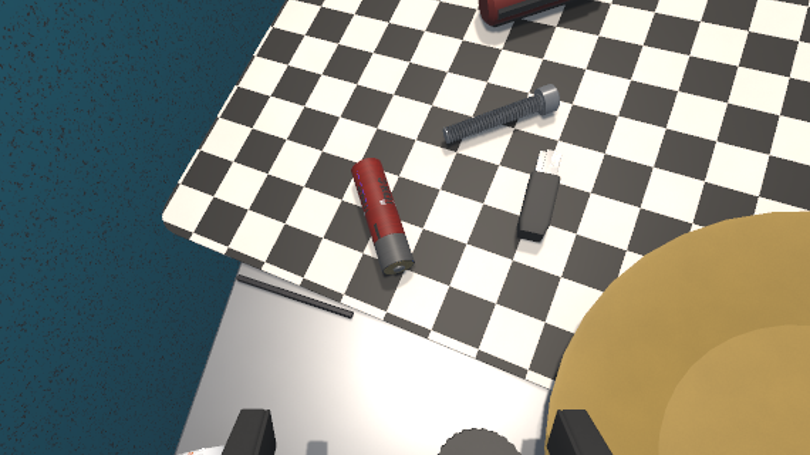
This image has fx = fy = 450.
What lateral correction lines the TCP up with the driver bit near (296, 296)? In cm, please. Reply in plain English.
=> The side offset from the fingertips to the driver bit near (296, 296) works out to 5.7 cm to the left.
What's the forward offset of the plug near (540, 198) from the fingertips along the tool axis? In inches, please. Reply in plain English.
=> The approach depth from the fingertips to the plug near (540, 198) is about 5.2 in.
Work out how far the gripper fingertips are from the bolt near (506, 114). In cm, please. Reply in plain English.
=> The distance from the fingertips to the bolt near (506, 114) is 19.5 cm.
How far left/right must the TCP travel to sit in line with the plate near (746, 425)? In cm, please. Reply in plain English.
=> To line the gripper up with the plate near (746, 425), it needs to move 15.5 cm to the right.
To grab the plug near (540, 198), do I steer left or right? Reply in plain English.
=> To bring the tool in line with the plug near (540, 198), nudge it right.
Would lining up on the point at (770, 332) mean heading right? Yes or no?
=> Yes
